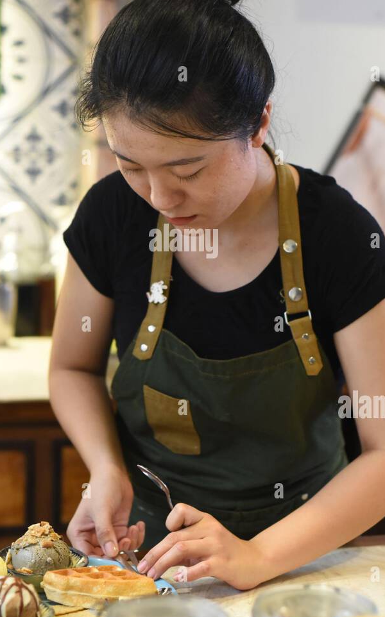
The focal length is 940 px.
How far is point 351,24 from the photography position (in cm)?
324

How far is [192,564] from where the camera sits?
136cm

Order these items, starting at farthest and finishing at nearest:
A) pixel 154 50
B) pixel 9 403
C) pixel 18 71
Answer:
1. pixel 18 71
2. pixel 9 403
3. pixel 154 50

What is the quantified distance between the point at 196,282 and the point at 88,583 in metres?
0.67

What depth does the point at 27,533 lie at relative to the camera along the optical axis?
132cm

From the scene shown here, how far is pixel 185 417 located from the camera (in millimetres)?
1689

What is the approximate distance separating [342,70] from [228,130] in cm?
200

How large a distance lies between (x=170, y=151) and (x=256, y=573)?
61 centimetres

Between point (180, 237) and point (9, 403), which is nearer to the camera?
point (180, 237)

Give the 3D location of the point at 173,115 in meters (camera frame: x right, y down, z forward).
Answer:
(-0.03, -0.28, 1.35)

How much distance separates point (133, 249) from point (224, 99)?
442mm

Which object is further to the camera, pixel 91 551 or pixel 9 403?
pixel 9 403

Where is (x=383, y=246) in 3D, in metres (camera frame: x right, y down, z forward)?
(0.33, -0.11, 1.62)

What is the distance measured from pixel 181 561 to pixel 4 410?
127 cm

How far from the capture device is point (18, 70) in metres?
3.08

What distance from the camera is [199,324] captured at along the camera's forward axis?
170 centimetres

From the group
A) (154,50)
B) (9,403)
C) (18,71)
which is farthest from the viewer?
(18,71)

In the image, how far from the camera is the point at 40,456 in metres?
2.54

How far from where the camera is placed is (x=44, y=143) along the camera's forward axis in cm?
314

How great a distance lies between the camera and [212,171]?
140cm

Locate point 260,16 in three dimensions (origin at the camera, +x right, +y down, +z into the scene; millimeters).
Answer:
(231, -988, 3157)

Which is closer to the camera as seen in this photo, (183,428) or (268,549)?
(268,549)

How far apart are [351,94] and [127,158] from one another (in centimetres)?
209
